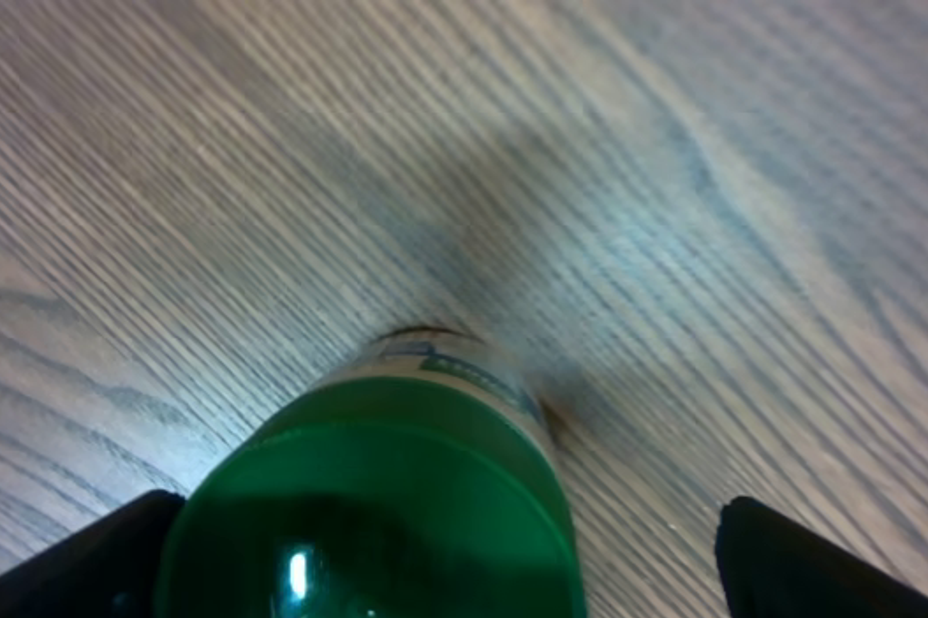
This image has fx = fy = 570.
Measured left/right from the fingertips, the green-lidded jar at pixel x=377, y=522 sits 1.1 cm left.
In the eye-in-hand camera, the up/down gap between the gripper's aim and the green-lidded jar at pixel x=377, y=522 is 1.4 cm up.
